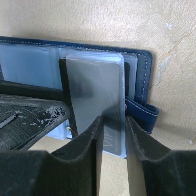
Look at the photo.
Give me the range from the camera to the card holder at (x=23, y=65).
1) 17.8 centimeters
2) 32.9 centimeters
1) 17.8 centimeters
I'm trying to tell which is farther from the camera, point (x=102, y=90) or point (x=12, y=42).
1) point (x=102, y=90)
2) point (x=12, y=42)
2) point (x=12, y=42)
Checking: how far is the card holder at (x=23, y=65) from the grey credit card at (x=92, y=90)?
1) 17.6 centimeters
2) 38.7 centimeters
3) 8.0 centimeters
3) 8.0 centimeters
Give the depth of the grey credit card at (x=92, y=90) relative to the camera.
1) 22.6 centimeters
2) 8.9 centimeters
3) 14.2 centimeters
3) 14.2 centimeters
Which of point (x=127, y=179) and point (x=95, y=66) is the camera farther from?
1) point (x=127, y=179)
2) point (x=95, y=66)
1) point (x=127, y=179)
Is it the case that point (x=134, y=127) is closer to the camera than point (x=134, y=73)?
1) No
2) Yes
2) Yes
